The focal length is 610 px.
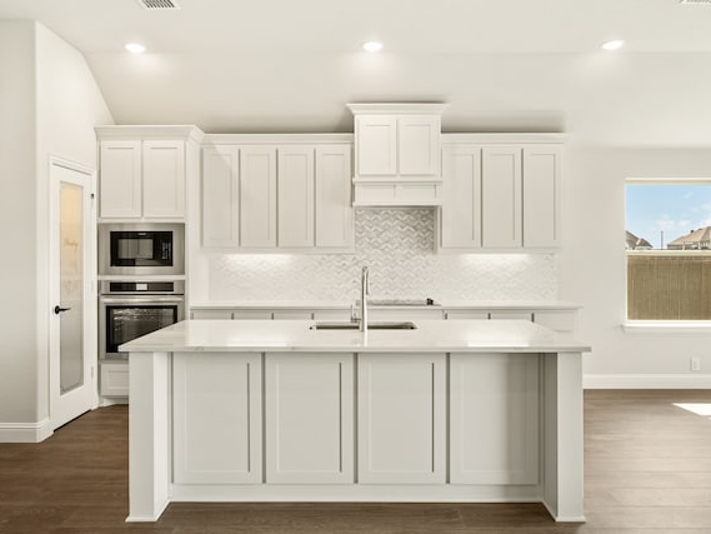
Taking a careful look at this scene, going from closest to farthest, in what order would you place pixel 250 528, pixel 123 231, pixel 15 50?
pixel 250 528 → pixel 15 50 → pixel 123 231

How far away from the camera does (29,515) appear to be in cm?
309

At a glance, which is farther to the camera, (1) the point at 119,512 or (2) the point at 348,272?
(2) the point at 348,272

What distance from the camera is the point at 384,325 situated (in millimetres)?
3948

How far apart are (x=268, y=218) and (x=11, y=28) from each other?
2466mm

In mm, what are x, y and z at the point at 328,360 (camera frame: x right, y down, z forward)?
(-144, 491, 3211)

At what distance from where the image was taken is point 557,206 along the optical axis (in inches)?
224

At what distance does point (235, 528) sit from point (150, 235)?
10.5 feet

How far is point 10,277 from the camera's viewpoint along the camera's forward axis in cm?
435

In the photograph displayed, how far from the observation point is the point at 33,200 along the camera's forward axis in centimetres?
435

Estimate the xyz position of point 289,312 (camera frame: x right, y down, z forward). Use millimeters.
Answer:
(-591, 402, 5463)

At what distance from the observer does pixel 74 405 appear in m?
4.92

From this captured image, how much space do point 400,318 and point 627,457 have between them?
2157 millimetres

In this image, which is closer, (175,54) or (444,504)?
(444,504)

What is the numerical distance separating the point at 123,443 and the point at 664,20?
484cm

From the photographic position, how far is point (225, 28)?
178 inches

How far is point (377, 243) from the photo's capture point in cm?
604

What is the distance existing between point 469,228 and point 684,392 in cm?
264

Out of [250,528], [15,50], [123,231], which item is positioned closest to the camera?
[250,528]

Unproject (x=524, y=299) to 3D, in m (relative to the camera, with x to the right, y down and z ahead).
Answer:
(1.66, 0.32, 6.05)

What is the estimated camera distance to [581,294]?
6.12 meters

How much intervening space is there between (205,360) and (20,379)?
1994 millimetres

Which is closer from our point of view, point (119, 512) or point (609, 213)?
point (119, 512)
